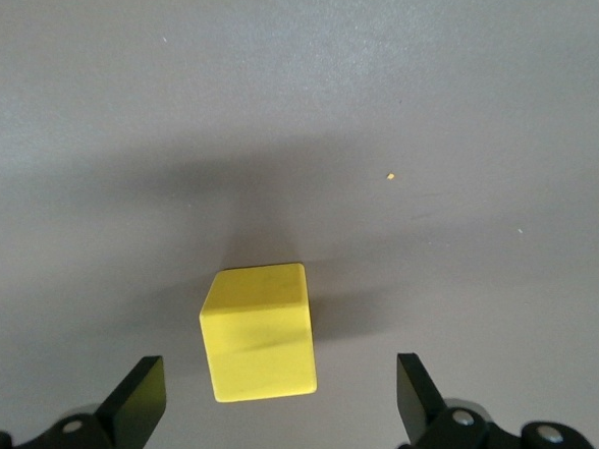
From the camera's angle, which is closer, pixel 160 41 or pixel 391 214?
pixel 160 41

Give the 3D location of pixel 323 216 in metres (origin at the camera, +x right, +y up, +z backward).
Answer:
(0.013, 0.005, -0.215)

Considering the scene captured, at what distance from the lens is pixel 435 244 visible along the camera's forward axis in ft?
0.726

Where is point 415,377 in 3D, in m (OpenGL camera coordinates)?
(0.038, -0.050, -0.129)

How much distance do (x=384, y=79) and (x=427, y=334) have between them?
15.0 centimetres

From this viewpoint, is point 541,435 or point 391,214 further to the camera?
point 391,214

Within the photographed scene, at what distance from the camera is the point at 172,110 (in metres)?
0.197

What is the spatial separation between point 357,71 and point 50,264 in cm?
19.5

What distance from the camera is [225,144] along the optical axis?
0.664ft

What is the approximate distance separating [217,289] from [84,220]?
0.270ft

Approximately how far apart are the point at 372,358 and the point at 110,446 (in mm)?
178

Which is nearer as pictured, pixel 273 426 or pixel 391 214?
pixel 391 214

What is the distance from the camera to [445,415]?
0.106 metres

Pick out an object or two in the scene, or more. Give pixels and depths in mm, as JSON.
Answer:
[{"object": "block", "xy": [259, 331], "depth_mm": 188}]

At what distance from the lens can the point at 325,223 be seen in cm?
21.6

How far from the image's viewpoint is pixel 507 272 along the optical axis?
22.8cm

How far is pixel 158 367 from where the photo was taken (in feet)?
0.480

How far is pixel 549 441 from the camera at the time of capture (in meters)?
0.092
